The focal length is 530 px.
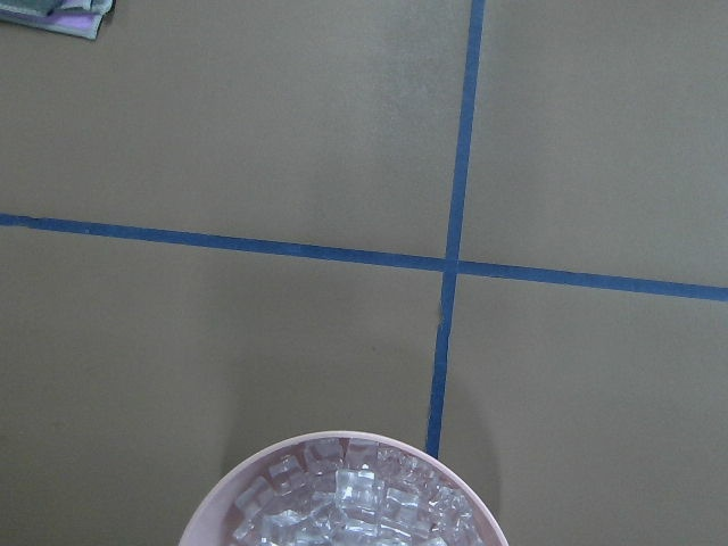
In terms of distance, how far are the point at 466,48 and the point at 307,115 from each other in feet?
0.448

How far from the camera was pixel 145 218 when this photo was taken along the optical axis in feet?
1.374

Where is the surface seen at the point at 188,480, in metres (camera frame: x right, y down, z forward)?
(-0.134, 0.159, 0.399)

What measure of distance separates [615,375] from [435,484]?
161mm

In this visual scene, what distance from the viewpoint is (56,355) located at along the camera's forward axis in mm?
413

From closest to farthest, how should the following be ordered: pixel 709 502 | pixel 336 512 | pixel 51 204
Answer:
pixel 336 512
pixel 709 502
pixel 51 204

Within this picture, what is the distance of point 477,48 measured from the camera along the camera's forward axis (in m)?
0.415

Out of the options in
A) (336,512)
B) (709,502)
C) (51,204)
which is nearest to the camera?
(336,512)

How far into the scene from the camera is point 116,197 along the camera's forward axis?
0.422 m

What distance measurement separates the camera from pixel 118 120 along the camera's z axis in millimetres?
427

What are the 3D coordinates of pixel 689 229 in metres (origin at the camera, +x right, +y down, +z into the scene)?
(0.243, -0.032, 0.393)

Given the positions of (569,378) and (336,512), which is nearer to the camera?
(336,512)

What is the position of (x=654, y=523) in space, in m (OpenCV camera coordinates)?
(0.208, 0.182, 0.377)

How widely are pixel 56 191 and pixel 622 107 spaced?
45.3 cm

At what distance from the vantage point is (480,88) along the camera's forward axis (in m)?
0.412

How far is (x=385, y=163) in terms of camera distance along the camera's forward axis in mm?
411

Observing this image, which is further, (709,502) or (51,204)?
(51,204)

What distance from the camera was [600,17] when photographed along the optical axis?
0.412 m

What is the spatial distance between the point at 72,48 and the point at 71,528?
38.4 cm

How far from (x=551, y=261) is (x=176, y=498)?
0.335 meters

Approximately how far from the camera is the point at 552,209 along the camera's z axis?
0.401m

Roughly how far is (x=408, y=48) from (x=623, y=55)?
167mm
